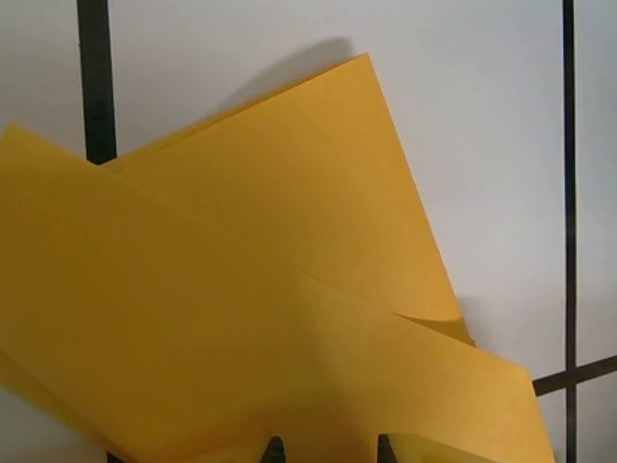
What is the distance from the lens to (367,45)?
10.1cm

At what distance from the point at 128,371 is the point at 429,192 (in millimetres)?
61

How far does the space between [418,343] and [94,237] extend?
0.184 ft

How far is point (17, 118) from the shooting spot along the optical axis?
0.242 feet

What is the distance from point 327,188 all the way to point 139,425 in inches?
1.78

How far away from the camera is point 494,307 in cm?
11.9

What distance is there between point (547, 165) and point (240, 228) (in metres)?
0.073

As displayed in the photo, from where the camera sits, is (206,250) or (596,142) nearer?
(206,250)

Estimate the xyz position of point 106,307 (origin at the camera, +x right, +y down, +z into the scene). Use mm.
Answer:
(-27, 10, 78)

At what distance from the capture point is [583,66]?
13.1cm

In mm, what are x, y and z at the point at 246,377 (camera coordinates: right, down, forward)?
(-9, 22, 88)

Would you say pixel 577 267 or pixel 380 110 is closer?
pixel 380 110

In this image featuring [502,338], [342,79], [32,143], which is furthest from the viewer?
[502,338]

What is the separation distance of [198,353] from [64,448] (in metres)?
0.021

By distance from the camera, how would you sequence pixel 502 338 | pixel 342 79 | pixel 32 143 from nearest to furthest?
pixel 32 143
pixel 342 79
pixel 502 338

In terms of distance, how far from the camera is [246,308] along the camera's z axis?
8.8 cm

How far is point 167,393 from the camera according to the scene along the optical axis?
8.3 cm

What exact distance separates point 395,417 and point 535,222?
53 millimetres

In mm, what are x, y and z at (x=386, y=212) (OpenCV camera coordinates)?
(14, -3, 102)

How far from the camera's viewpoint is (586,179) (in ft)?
0.437

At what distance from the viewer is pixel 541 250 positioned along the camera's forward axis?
0.412 feet

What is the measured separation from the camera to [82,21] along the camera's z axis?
0.254ft
